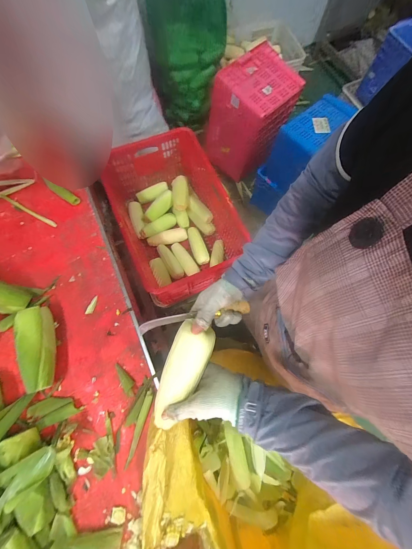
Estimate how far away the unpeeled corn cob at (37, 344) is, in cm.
51.2
